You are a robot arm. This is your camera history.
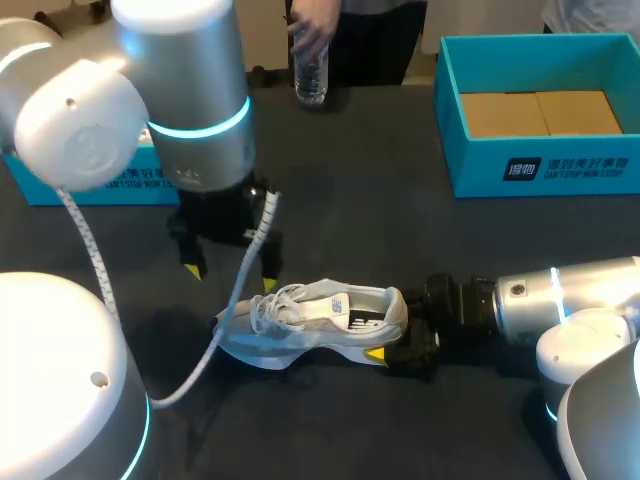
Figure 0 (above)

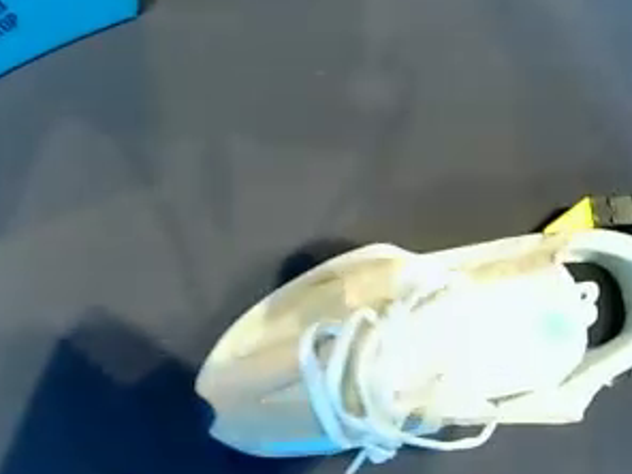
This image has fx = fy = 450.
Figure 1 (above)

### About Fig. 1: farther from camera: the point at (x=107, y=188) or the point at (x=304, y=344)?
The point at (x=107, y=188).

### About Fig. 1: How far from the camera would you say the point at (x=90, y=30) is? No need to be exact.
30 cm.

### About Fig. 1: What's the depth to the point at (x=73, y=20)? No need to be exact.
28 cm.

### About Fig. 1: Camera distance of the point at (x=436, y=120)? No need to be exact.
30 cm.

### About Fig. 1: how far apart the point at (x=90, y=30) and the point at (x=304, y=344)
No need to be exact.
29 cm.

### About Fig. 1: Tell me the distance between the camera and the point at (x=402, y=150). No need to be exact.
30 cm.

